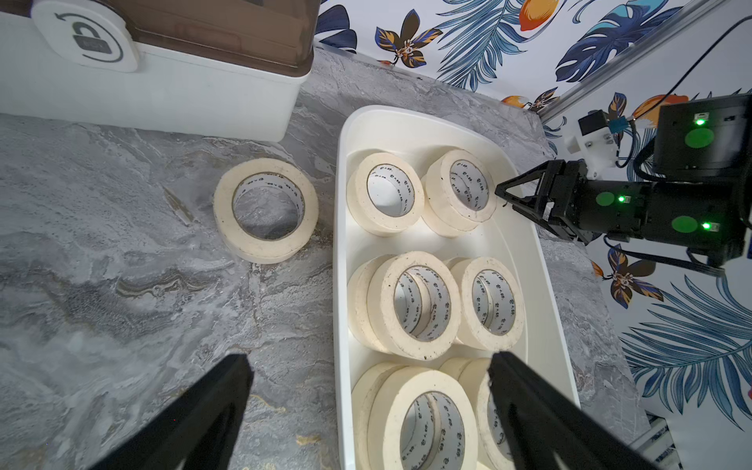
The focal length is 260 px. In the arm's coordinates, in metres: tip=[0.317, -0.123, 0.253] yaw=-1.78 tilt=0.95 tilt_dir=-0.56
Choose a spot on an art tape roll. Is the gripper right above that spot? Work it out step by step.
Art tape roll: at (421, 422)
Going straight down, the gripper lands at: (277, 348)
Offset right in the picture ≈ 0.182 m
Offset up in the picture ≈ -0.080 m
Picture right, in the arm's axes = (cos(yaw), sin(yaw)) = (cos(-1.78), sin(-1.78)) = (-0.208, -0.978)
Picture up, in the arm's axes = (-sin(yaw), cos(yaw)) = (0.978, -0.208)
Move = offset right × picture right + offset up × picture up = 0.182 × (-0.208, -0.978) + (-0.080) × (0.978, -0.208) = (-0.116, -0.161) m
Goal = tip + move = (0.317, -0.123) + (-0.116, -0.161) = (0.201, -0.284) m
Length of the move = √((-0.116)² + (-0.161)²) = 0.198 m
Lined up (within 0.02 m)? 0.198 ≥ 0.02, so no
